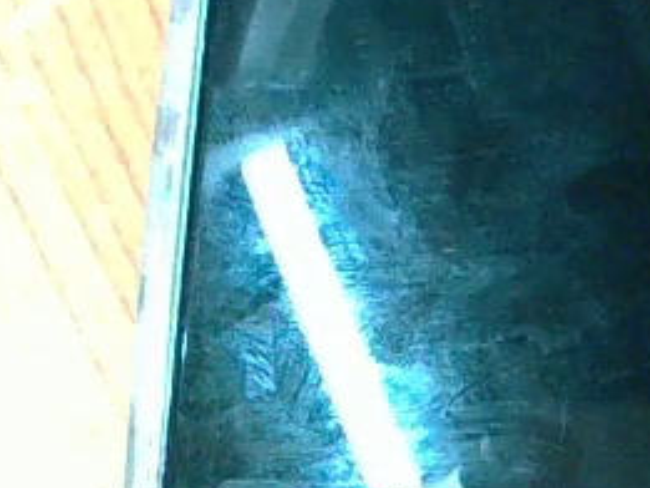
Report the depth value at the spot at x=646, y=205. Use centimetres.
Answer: 7.8 cm from the camera.
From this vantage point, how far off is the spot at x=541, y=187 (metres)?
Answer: I'd say 0.080 m.
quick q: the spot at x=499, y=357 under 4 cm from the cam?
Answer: no
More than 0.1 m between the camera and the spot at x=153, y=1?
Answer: yes
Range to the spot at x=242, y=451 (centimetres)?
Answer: Roughly 8.3 cm.
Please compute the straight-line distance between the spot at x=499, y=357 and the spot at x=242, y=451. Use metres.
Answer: ~0.023 m
